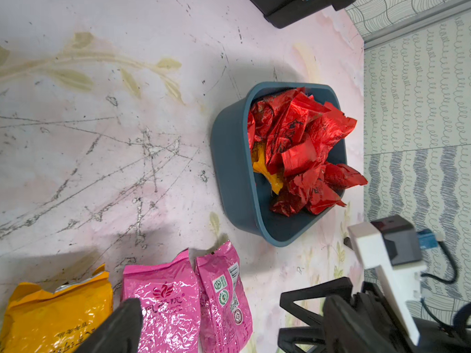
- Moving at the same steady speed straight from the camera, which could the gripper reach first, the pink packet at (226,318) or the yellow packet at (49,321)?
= the yellow packet
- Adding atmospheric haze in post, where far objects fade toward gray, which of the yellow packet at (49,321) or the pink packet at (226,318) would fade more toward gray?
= the pink packet
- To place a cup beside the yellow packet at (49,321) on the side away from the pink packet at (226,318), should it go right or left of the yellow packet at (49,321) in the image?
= left
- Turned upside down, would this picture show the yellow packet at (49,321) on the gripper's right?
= yes
